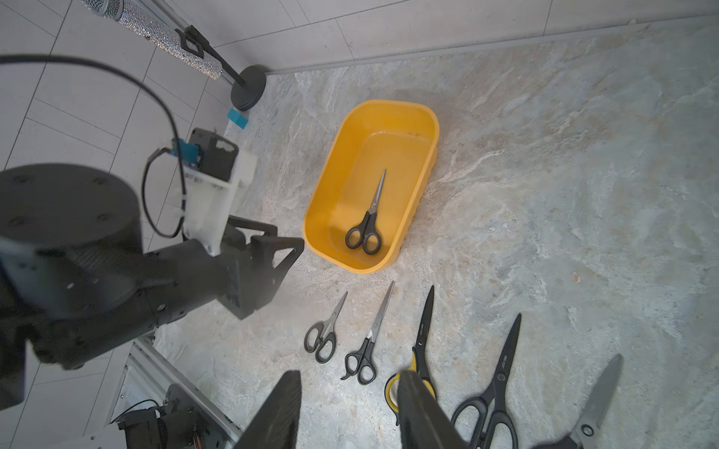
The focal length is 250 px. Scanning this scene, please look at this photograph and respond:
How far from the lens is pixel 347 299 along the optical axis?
0.437 m

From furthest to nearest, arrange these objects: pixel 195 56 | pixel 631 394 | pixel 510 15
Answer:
pixel 195 56 → pixel 510 15 → pixel 631 394

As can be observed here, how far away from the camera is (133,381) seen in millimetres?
676

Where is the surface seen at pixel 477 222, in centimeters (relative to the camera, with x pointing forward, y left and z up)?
(36.5, -18.8, 2.0)

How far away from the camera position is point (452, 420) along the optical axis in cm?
32.7

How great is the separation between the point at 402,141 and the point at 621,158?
0.283m

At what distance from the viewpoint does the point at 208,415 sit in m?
0.516

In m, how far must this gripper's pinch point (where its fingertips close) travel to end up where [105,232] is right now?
0.157

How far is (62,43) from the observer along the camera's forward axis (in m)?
0.512

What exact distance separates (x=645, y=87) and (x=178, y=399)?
94.1cm

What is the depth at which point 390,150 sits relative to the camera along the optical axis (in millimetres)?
453

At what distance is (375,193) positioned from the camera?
1.481 feet

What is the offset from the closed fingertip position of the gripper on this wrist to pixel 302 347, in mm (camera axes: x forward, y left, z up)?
(363, 84, -135)

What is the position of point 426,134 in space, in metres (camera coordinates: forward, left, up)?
(0.412, -0.128, 0.157)

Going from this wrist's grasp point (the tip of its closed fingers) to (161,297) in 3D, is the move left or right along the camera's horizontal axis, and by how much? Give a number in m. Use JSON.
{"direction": "left", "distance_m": 0.154}

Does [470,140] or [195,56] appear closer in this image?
[470,140]

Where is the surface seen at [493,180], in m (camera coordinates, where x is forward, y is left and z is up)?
(0.366, -0.211, 0.077)

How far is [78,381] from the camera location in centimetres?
64.4

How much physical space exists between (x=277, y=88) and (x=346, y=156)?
33.9cm

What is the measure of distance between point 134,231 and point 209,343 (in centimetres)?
50.1

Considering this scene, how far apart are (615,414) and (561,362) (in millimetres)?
58

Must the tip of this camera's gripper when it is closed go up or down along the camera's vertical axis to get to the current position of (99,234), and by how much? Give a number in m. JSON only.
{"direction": "up", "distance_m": 0.052}

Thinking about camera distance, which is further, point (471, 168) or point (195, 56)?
point (195, 56)

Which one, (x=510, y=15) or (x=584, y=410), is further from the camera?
(x=510, y=15)

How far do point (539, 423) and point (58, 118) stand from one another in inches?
37.89

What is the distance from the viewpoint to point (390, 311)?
39.7 cm

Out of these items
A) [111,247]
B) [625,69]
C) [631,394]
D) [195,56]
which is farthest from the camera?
[195,56]
